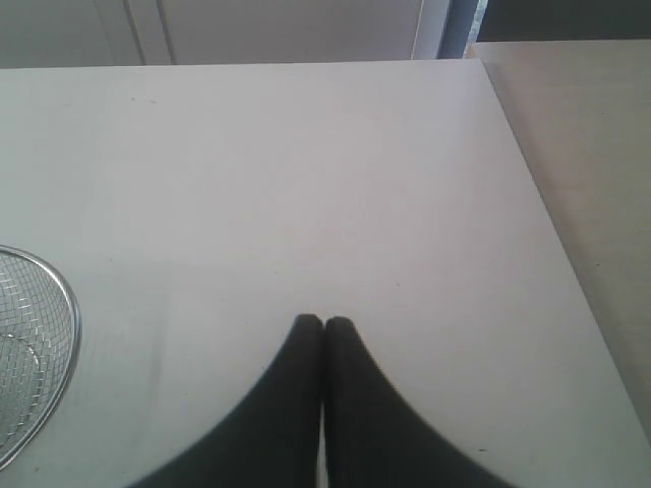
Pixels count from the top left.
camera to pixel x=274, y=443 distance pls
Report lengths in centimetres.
Around 6.8 centimetres
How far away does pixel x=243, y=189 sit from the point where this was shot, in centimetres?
Around 52.9 centimetres
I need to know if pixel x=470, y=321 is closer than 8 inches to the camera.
No
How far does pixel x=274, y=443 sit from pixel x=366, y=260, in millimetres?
Around 407 millimetres
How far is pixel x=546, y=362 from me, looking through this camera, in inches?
Around 16.1 inches
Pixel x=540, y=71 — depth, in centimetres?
Around 67.1 centimetres
